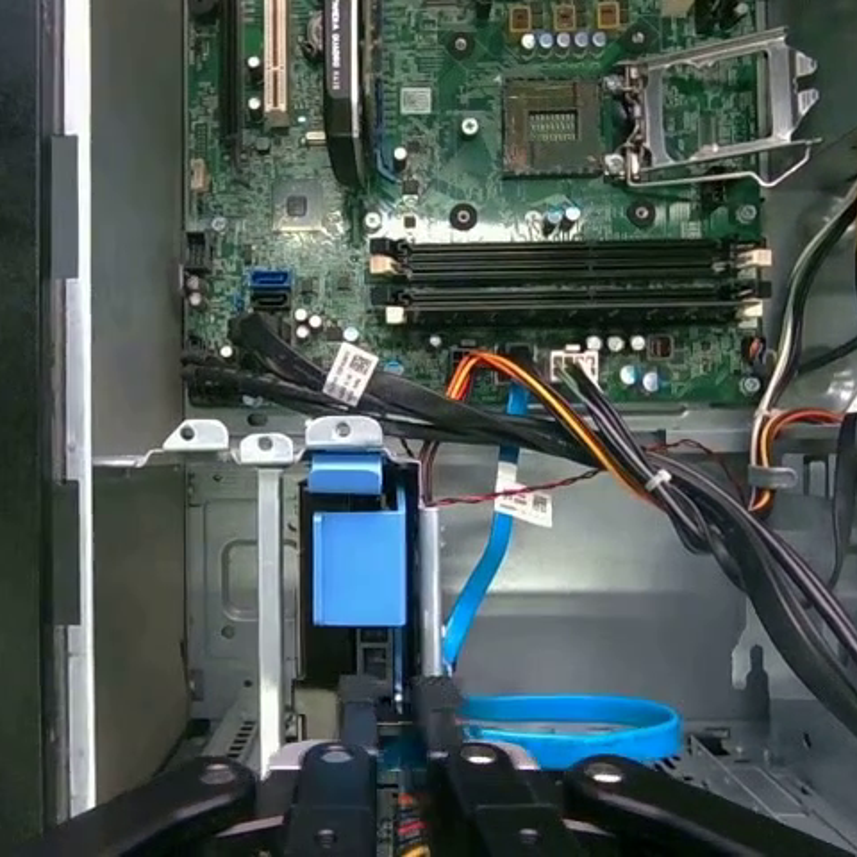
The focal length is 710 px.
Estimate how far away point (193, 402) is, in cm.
30.9
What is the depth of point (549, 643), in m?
0.317
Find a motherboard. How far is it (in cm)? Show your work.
Location: (420, 188)
Edges: (187, 195), (759, 204)
Size in the image = √((759 - 187)² + (204 - 195)²) = 572 px
Actual size ≈ 24.4 cm
Depth = focal length × actual size / size in the image = 710 × 24.4 / 572 = 30.3 cm
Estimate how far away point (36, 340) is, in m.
0.151
